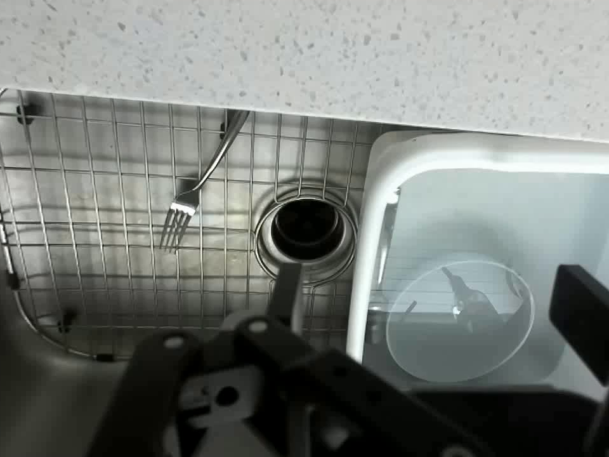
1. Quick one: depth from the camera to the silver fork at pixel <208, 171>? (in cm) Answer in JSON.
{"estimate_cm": 50.5}
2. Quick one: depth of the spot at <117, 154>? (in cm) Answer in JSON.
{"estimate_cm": 49.9}
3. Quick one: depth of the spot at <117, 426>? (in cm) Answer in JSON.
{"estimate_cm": 8.6}
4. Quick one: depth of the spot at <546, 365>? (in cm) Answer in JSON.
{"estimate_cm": 59.7}
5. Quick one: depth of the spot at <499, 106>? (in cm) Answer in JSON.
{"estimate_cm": 27.6}
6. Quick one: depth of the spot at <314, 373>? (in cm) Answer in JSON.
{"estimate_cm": 9.0}
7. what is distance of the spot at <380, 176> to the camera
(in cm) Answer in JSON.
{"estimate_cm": 34.9}
